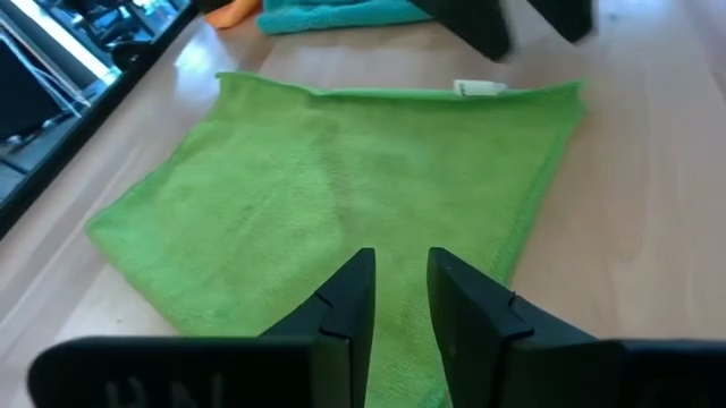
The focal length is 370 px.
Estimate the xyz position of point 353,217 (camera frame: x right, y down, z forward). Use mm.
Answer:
(-7, 5, 202)

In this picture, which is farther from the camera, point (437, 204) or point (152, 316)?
point (152, 316)

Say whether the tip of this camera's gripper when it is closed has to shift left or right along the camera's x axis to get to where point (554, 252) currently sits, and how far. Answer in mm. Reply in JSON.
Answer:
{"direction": "right", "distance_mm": 64}

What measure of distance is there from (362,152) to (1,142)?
4.72m

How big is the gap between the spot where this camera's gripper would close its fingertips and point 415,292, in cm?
5.4

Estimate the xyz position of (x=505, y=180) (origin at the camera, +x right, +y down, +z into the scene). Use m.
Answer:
(0.066, -0.013, 0.175)

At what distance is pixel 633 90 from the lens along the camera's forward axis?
0.17 m

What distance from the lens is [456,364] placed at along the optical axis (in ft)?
0.27

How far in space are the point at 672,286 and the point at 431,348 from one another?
3.32 inches

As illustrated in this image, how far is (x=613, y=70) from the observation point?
18.7cm

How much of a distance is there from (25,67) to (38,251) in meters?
4.26

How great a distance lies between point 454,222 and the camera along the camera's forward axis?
0.17 meters

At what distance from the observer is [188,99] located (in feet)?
1.39

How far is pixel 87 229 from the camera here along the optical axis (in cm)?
33.5

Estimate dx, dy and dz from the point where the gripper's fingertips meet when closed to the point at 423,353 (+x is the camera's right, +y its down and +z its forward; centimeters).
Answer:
(1.2, 3.7, 3.1)

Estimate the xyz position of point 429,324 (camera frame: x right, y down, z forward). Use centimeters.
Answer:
(2.5, 4.7, 14.7)

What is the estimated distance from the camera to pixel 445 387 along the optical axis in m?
0.13

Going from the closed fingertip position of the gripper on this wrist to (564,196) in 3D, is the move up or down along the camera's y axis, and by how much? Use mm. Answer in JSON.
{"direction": "up", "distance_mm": 24}

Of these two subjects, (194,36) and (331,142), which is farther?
(194,36)

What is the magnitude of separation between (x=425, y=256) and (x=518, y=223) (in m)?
0.04

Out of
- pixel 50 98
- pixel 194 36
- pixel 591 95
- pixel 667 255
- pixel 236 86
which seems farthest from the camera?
pixel 50 98

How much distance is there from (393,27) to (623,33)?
17.8 cm

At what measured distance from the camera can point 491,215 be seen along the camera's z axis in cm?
16.6

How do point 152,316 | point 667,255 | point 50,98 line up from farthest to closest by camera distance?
point 50,98
point 152,316
point 667,255

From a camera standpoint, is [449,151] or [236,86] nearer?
[449,151]

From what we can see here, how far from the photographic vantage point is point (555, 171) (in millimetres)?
166

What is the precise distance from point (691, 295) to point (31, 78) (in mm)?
4716
